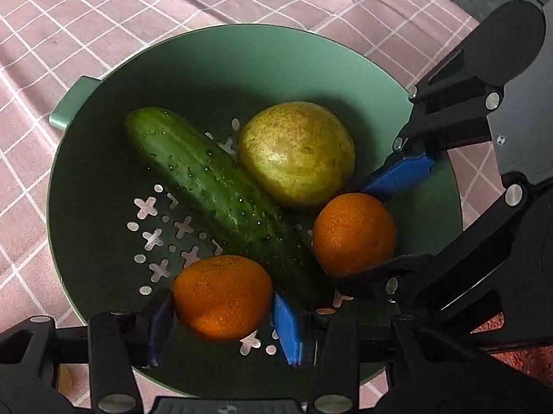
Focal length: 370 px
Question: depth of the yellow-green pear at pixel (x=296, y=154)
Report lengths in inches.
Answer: 7.5in

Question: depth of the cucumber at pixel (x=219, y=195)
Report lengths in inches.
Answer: 7.5in

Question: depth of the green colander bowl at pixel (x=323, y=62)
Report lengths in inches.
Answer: 8.0in

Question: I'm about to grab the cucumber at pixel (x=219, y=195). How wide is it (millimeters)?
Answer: 34mm

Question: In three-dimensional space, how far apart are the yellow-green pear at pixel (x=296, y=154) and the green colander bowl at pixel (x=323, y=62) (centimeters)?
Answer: 6.4cm

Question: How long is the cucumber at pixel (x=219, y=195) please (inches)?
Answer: 5.9in

